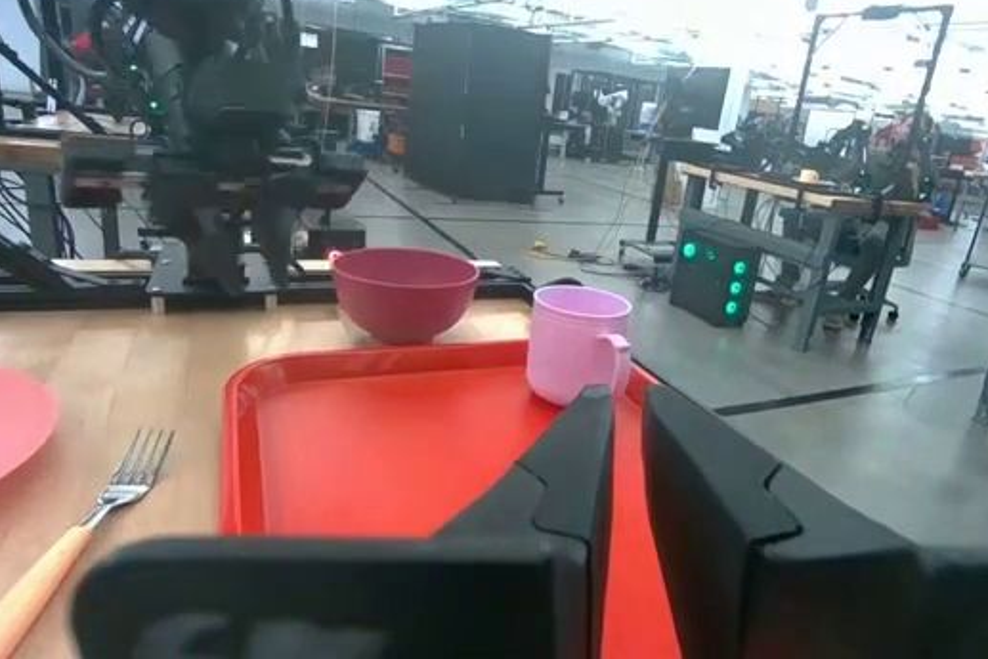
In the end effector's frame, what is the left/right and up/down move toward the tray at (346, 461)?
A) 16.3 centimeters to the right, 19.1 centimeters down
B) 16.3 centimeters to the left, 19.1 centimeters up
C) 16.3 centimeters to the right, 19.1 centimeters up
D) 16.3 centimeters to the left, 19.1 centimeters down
D)
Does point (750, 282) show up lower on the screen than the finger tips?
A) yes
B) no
B)
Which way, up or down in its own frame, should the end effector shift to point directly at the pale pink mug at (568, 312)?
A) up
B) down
B)
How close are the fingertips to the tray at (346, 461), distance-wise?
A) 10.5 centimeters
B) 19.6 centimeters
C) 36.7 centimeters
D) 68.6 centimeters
C)
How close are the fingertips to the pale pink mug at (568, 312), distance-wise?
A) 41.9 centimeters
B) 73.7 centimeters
A)
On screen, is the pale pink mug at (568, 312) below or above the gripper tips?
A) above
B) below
A)
